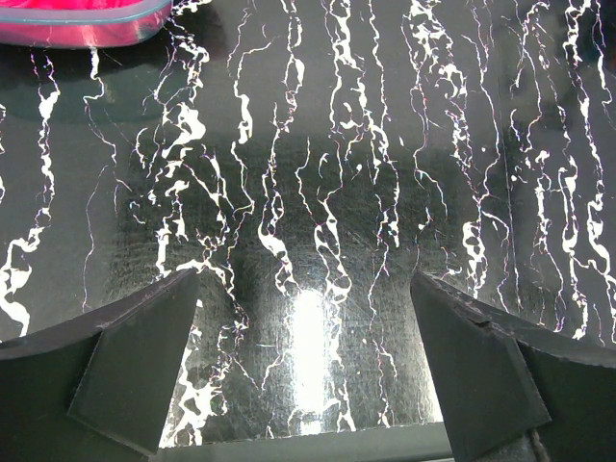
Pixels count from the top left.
Operator: Tell me how far into the scene the point at (560, 386) sits, measured from the camera. I need it in cm.
Robot: 6.3 centimetres
Operator: Work out whether the point at (103, 240) or the point at (447, 255) is the more distant one.
Robot: the point at (447, 255)
Operator: Camera-to-point at (394, 347) range? I need it in cm.
Robot: 36.8 centimetres
Operator: the depth at the point at (452, 382)? I need it in cm.
Robot: 11.0 centimetres
Operator: Range to the point at (143, 171)? I need it in cm.
Robot: 34.6 centimetres
Operator: Estimate the camera's range to the point at (137, 435). I need it in cm.
Robot: 9.9 centimetres
Operator: Please determine how far apart the point at (137, 435) and the point at (103, 240) are. I need it in cm.
Robot: 27.1 centimetres
